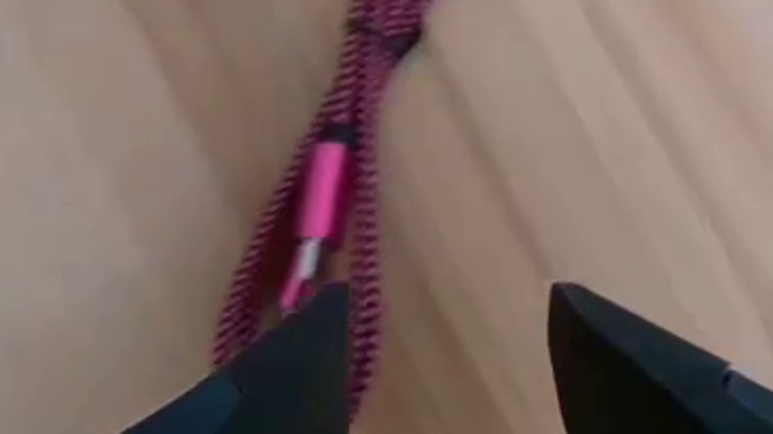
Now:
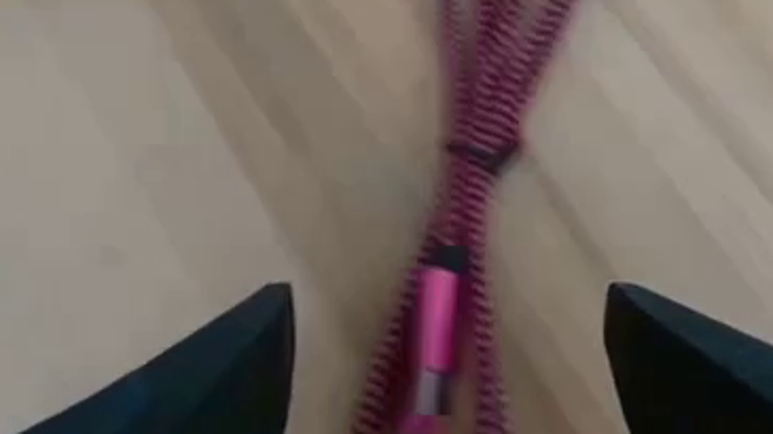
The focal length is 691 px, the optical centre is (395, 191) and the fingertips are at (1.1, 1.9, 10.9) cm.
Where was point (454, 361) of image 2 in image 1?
[335, 233]
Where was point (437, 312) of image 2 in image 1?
[322, 185]
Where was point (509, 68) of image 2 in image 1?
out of view
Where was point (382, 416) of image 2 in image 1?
[262, 272]
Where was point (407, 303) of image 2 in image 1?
[294, 175]
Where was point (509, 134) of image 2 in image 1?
[413, 22]
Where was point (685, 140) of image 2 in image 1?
[578, 45]
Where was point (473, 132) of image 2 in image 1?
[377, 15]
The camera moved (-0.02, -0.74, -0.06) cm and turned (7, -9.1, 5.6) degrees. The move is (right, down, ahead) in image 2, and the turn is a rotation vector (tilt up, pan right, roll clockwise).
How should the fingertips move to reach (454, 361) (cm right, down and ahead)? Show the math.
Same point in image 1: (335, 233)
Lens distortion: small
With the camera's turn undone = (335, 233) rotated by (-7, 9.1, -5.6) degrees = (454, 319)
Disparity in y = 319 - 361 = -42 px
Pixels from centre = 319 - 191 = 128 px
Depth = (focal length × move down - pixels from centre × move ahead) / disparity = (691 × (-0.74) - 128 × (-0.06)) / (-42) = (-511.34 - (-7.68)) / (-42) = -503.66 / (-42) = 12.0 cm
Right of the camera = (x - centre x) × depth / focal length = (454 - 395) × 12.0 / 691 = 1.0 cm
Down from the camera = (y - centre y) × depth / focal length = (361 - 191) × 12.0 / 691 = 3.0 cm
From the fingertips = (right, down, depth) - fingertips = (1.0, 3.0, 12.0) - (1.1, 1.9, 10.9) = (-0.1, 1.1, 1.1) cm
If I closed now, would that point be between the fingertips? maybe
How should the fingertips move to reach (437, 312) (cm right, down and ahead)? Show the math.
Same point in image 1: (322, 185)
Lens distortion: small
With the camera's turn undone = (322, 185) rotated by (-7, 9.1, -5.6) degrees = (436, 271)
Disparity in y = 271 - 312 = -41 px
Pixels from centre = 271 - 191 = 80 px
Depth = (focal length × move down - pixels from centre × move ahead) / disparity = (691 × (-0.74) - 80 × (-0.06)) / (-41) = (-511.34 - (-4.8)) / (-41) = -506.54 / (-41) = 12.4 cm
Right of the camera = (x - centre x) × depth / focal length = (437 - 395) × 12.4 / 691 = 0.8 cm
Down from the camera = (y - centre y) × depth / focal length = (312 - 191) × 12.4 / 691 = 2.2 cm
From the fingertips = (right, down, depth) - fingertips = (0.8, 2.2, 12.4) - (1.1, 1.9, 10.9) = (-0.3, 0.3, 1.5) cm
If I closed now, would that point be between the fingertips? maybe
